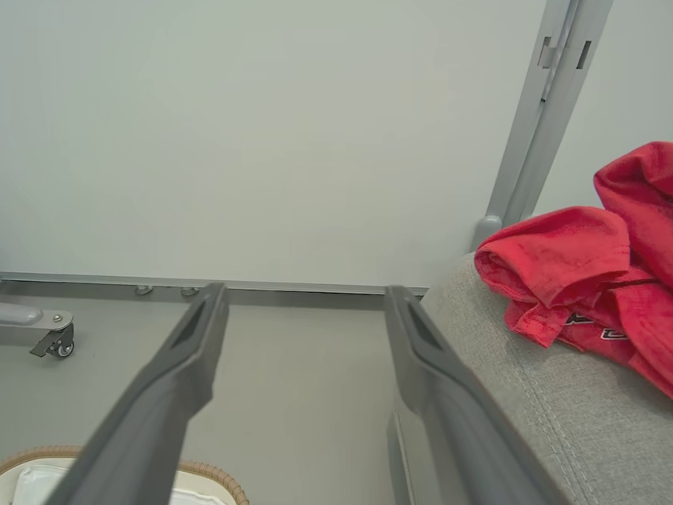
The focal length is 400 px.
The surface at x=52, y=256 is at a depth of 27.7 inches.
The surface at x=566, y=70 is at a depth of 22.7 inches.
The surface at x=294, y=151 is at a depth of 24.3 inches.
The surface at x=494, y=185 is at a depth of 26.1 inches.
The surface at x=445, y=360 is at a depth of 3.2 inches.
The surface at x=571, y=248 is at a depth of 10.6 inches.
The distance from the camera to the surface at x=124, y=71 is 21.2 inches.
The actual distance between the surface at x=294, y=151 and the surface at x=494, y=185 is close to 12.7 inches.
